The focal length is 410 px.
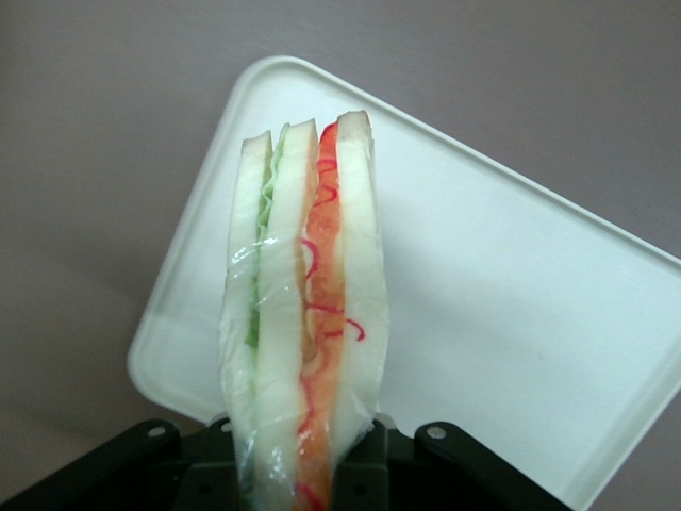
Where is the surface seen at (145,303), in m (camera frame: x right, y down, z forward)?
(-0.147, 0.032, 0.305)

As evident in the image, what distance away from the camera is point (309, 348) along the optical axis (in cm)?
10.5

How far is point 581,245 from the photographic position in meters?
0.29

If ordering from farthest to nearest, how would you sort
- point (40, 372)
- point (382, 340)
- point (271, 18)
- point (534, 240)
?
point (40, 372)
point (534, 240)
point (271, 18)
point (382, 340)

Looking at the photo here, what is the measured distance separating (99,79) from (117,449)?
0.26 m

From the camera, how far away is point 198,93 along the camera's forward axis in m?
0.27

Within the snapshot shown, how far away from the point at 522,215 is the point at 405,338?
0.397ft

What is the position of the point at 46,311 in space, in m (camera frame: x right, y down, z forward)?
(-0.223, 0.038, 0.308)

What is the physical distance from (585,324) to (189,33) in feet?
1.13

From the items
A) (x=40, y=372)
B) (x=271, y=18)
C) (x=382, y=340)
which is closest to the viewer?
(x=382, y=340)

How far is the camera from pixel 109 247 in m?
0.30

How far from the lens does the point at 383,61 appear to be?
0.27m

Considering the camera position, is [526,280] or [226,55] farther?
[526,280]

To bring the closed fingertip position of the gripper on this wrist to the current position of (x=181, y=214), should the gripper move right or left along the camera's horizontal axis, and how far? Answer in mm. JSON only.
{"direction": "left", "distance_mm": 102}

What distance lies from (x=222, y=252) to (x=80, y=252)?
4.12 inches

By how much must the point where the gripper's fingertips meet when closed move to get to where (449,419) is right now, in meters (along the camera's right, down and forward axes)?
(0.096, 0.073, 0.162)

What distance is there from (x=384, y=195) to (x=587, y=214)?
0.471 feet

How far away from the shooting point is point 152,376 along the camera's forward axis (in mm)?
313

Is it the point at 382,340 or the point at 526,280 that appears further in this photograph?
the point at 526,280

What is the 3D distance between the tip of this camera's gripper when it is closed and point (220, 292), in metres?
0.16

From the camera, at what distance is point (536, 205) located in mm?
287

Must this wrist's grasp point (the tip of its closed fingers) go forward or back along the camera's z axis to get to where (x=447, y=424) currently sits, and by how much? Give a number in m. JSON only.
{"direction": "back", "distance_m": 0.048}

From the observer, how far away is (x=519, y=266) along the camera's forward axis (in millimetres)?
297

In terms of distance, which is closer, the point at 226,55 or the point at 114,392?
the point at 226,55

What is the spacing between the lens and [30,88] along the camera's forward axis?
0.27 metres

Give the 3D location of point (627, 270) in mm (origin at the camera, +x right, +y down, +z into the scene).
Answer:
(206, 7, 298)

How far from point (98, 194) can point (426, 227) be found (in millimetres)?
231
